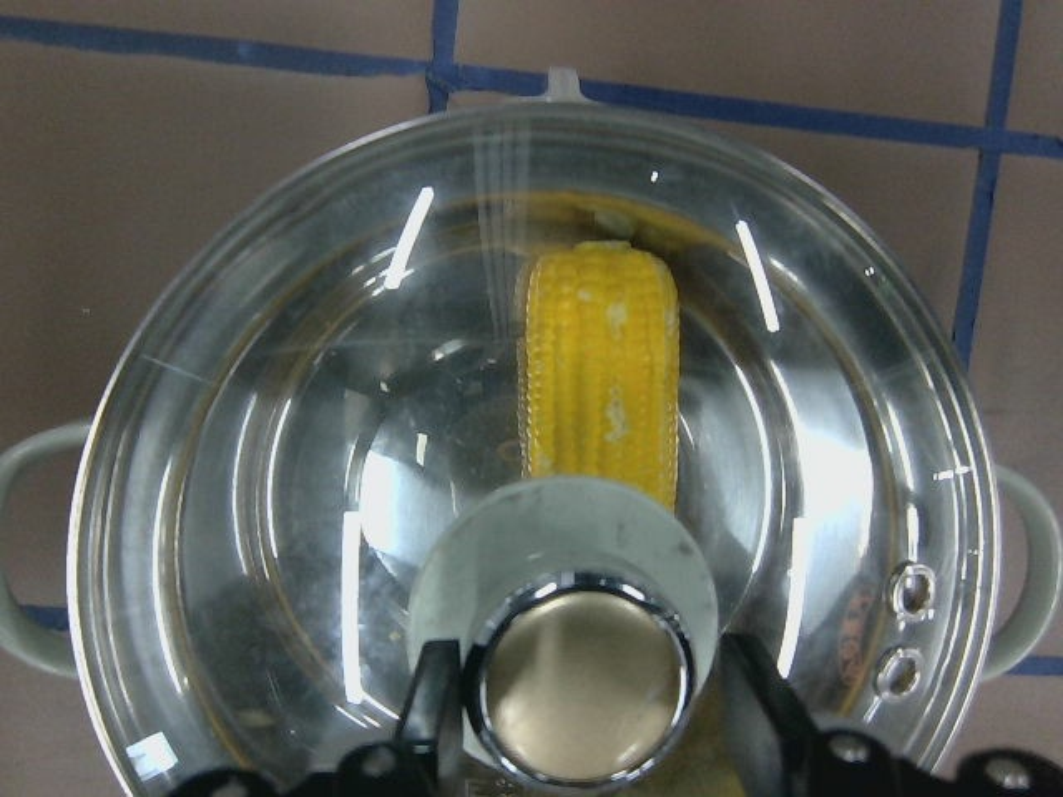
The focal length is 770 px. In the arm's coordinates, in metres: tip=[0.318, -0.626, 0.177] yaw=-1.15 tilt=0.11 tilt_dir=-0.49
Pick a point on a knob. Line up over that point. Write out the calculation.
Knob: at (577, 699)
Going straight down, the gripper lands at: (591, 676)
Gap right in the image ≈ -0.004 m
Gap up in the image ≈ 0.000 m
Image right, in the arm's axes = (cos(yaw), sin(yaw)) = (cos(-1.15), sin(-1.15)) = (0.408, -0.913)
Image up, in the arm's axes = (-sin(yaw), cos(yaw)) = (0.913, 0.408)
Move = gap right · image right + gap up · image up = -0.004 · (0.408, -0.913) + 0.000 · (0.913, 0.408) = (-0.002, 0.004) m
New position = tip + move = (0.318, -0.626) + (-0.002, 0.004) = (0.316, -0.622) m
Distance to move = √((-0.002)² + 0.004²) = 0.004 m
Lined up already (within 0.02 m)? 0.004 < 0.02, so yes
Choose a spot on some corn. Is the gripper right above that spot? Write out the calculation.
Corn: at (603, 381)
Going straight down, the gripper lands at: (591, 676)
Gap right in the image ≈ 0.018 m
Gap up in the image ≈ 0.060 m
Image right, in the arm's axes = (cos(yaw), sin(yaw)) = (cos(-1.15), sin(-1.15)) = (0.408, -0.913)
Image up, in the arm's axes = (-sin(yaw), cos(yaw)) = (0.913, 0.408)
Move = gap right · image right + gap up · image up = 0.018 · (0.408, -0.913) + 0.060 · (0.913, 0.408) = (0.062, 0.008) m
New position = tip + move = (0.318, -0.626) + (0.062, 0.008) = (0.380, -0.618) m
Distance to move = √(0.062² + 0.008²) = 0.063 m
Lined up (within 0.02 m)? 0.063 ≥ 0.02, so no
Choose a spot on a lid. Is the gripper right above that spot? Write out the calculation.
Lid: at (249, 498)
Going straight down, the gripper lands at: (591, 676)
Gap right in the image ≈ -0.091 m
Gap up in the image ≈ 0.027 m
Image right, in the arm's axes = (cos(yaw), sin(yaw)) = (cos(-1.15), sin(-1.15)) = (0.408, -0.913)
Image up, in the arm's axes = (-sin(yaw), cos(yaw)) = (0.913, 0.408)
Move = gap right · image right + gap up · image up = -0.091 · (0.408, -0.913) + 0.027 · (0.913, 0.408) = (-0.012, 0.094) m
New position = tip + move = (0.318, -0.626) + (-0.012, 0.094) = (0.306, -0.532) m
Distance to move = √((-0.012)² + 0.094²) = 0.095 m
Lined up (within 0.02 m)? 0.095 ≥ 0.02, so no
